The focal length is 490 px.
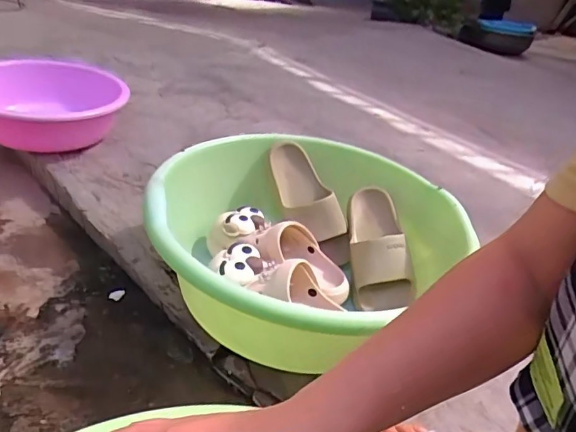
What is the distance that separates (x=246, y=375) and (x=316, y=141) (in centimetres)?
57.3

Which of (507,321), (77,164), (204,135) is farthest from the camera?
(204,135)

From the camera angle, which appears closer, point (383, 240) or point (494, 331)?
point (494, 331)

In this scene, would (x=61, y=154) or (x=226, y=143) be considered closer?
(x=226, y=143)

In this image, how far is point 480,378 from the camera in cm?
32.7

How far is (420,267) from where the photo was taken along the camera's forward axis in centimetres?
76.4

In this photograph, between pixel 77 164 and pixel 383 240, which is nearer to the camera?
pixel 383 240

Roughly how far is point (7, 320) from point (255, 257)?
40.2cm

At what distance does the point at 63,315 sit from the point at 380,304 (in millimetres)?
498

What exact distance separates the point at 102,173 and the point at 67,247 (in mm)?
248

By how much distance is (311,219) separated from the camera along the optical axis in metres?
0.815

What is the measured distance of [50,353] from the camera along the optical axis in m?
0.693

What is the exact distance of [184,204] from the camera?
806 millimetres

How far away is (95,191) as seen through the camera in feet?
3.528

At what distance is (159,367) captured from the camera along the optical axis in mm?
687

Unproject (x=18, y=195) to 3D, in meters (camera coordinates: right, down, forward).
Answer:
(-0.668, -0.051, 1.206)

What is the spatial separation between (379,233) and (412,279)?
0.115 metres

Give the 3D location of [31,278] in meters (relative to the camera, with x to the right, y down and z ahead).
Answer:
(-0.456, 0.111, 0.863)

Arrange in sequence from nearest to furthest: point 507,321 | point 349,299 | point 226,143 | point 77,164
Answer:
point 507,321
point 349,299
point 226,143
point 77,164

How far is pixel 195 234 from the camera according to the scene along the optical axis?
0.870 m

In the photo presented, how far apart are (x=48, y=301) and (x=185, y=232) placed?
0.247m

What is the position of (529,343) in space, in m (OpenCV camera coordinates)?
(0.159, 0.084, 0.325)

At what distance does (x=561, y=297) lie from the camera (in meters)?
0.282
